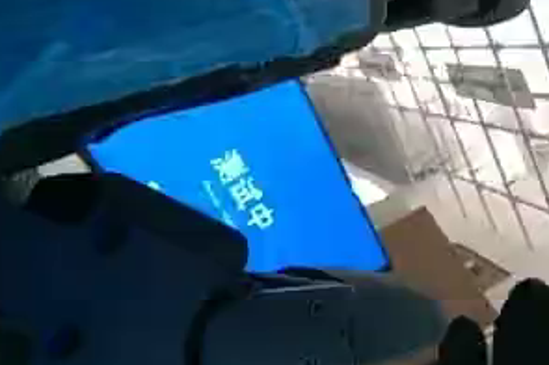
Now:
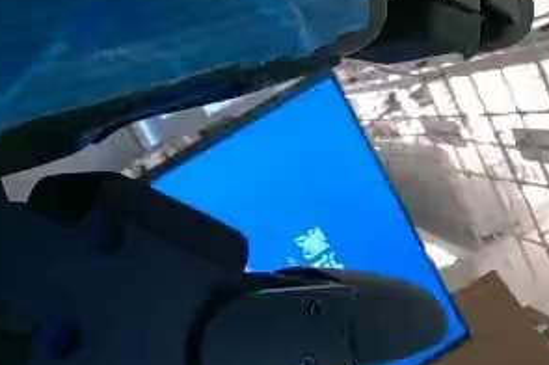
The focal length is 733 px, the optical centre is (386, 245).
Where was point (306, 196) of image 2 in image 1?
[223, 116]
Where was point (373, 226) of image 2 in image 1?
[294, 150]
